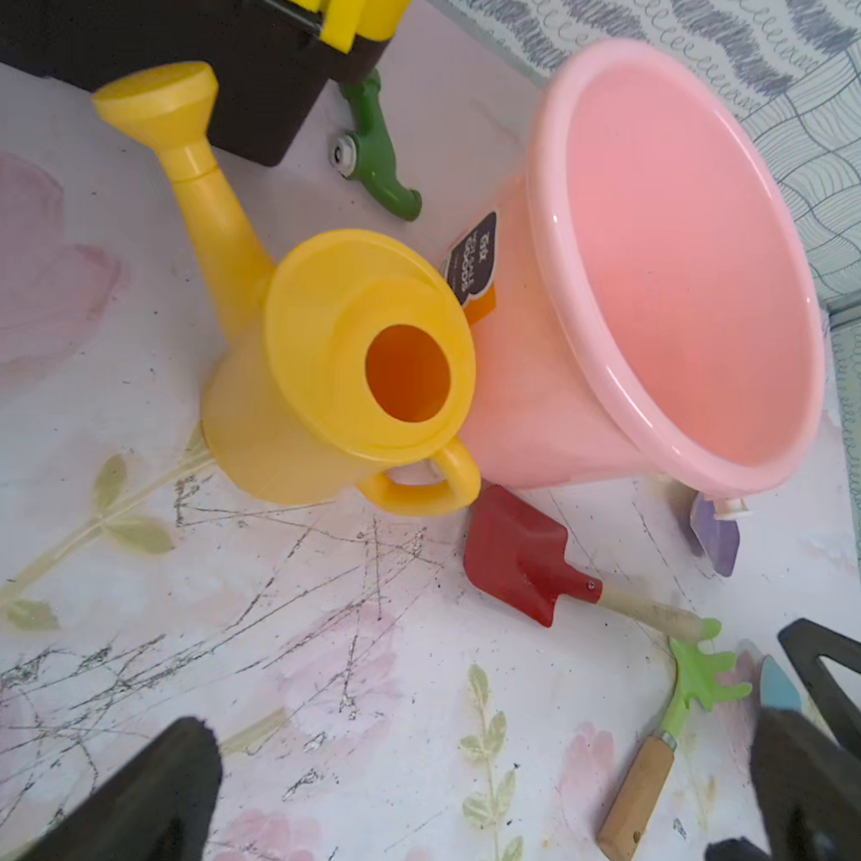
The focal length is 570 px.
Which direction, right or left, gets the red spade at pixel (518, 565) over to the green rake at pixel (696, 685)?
right
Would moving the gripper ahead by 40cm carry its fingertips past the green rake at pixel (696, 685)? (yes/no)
yes
